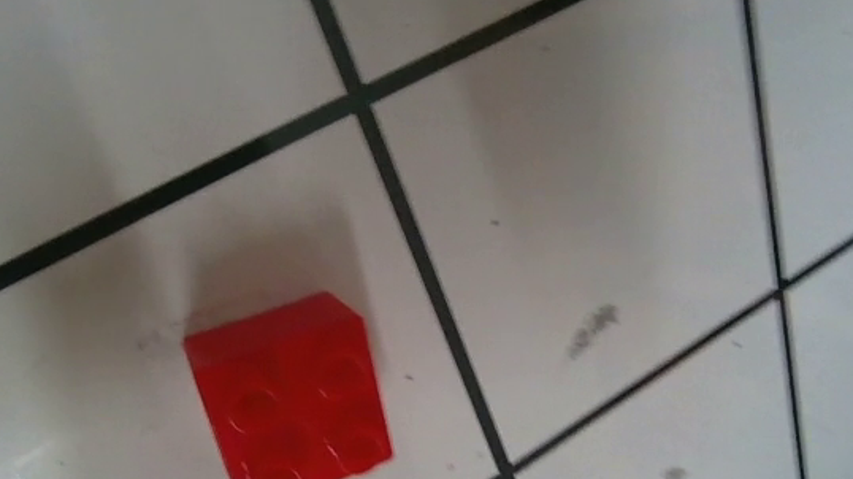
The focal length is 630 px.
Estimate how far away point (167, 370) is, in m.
0.122
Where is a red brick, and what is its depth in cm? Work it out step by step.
Pixel: (290, 400)
Edges: (212, 428), (375, 375)
Apparent size = sqrt((375 - 212)^2 + (428 - 375)^2) = 171 px
Actual size: about 3.1 cm
Distance from the camera = focal length * actual size / apparent size = 630 * 3.1 / 171 = 11.4 cm
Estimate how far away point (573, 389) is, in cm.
16.3
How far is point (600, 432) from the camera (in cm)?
17.1
